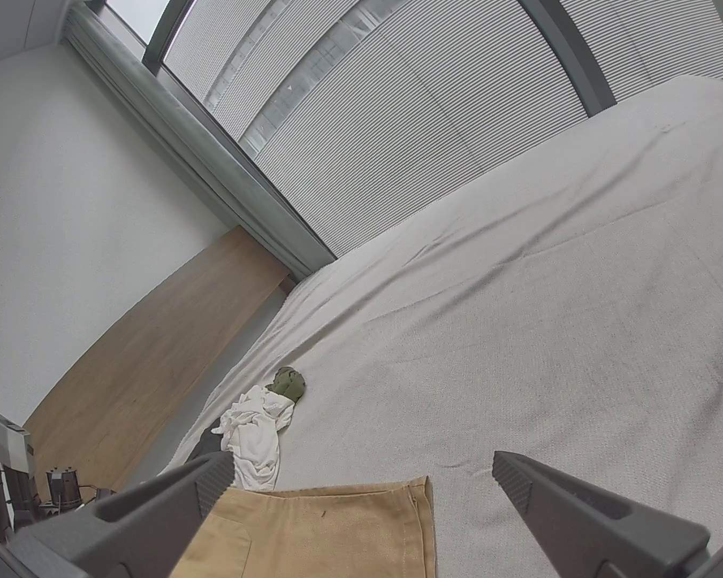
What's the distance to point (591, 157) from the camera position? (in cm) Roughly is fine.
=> 48 centimeters
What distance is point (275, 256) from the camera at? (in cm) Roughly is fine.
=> 151 centimeters
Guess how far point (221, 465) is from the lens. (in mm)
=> 77 millimeters
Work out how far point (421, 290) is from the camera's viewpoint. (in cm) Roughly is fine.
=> 53 centimeters
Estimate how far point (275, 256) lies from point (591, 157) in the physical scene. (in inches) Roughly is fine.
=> 56 inches
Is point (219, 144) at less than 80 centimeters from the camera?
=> No
